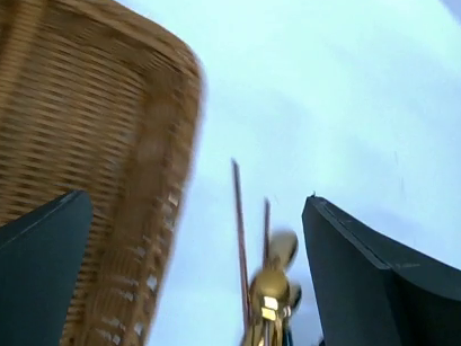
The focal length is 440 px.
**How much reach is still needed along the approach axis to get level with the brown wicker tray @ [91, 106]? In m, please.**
Close to 0.141 m.

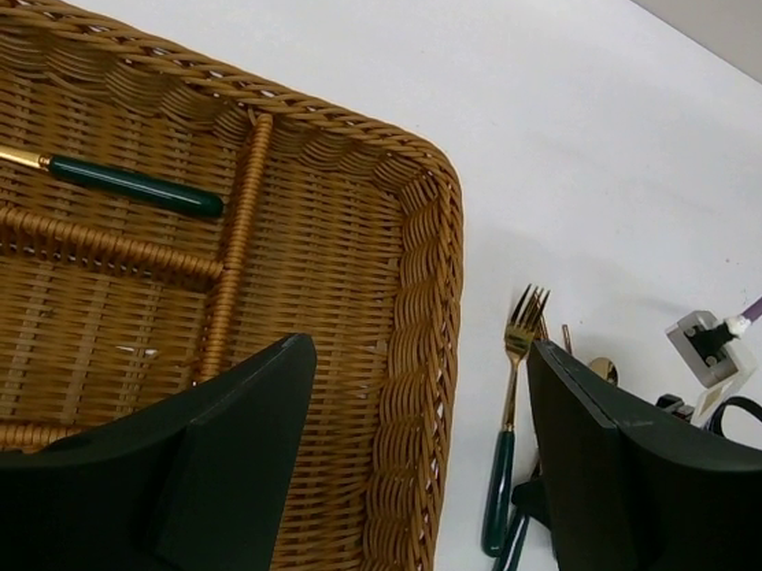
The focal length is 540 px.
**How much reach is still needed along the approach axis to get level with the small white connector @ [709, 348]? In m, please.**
Close to 0.083 m.

